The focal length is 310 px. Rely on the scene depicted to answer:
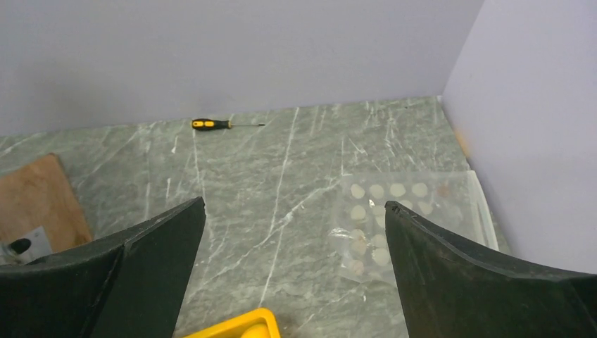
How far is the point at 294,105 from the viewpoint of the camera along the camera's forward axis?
707 millimetres

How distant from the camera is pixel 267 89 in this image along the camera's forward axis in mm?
660

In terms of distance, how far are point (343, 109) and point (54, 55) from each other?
567 millimetres

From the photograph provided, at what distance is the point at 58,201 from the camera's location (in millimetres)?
574

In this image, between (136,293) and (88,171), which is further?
(88,171)

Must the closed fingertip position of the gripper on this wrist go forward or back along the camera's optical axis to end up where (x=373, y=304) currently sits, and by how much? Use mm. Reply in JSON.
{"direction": "forward", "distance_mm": 321}

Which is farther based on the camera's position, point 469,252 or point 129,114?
point 129,114

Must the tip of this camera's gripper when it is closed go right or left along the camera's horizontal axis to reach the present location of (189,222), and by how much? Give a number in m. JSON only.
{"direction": "left", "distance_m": 0.043}

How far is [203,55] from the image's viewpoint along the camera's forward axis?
1.894 feet

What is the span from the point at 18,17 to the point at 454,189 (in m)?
0.801

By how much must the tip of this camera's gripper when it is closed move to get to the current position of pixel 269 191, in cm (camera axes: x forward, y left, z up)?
(43.8, 6.0, -2.7)

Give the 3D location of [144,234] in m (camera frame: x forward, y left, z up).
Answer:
(0.096, 0.051, -0.021)

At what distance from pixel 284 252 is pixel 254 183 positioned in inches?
5.95

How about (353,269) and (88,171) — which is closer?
(353,269)

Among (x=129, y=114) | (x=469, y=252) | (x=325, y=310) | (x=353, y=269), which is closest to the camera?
(x=469, y=252)

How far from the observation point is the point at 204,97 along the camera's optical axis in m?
0.663

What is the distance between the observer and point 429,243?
0.094 metres

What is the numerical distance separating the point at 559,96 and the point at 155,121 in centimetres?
74.4

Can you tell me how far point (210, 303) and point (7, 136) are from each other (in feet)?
2.066

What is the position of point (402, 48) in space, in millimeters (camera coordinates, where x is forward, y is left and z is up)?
(606, -196, 237)

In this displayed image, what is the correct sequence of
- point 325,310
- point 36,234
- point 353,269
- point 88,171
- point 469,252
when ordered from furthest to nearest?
point 88,171, point 36,234, point 353,269, point 325,310, point 469,252

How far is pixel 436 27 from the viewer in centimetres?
57.3

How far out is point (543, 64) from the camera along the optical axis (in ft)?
1.397

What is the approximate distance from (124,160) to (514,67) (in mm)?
744

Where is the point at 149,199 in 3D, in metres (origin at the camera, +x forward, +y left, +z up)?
(0.583, 0.297, -0.062)

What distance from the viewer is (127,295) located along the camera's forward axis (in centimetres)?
8.5

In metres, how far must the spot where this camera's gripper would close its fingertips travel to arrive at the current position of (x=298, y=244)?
0.394
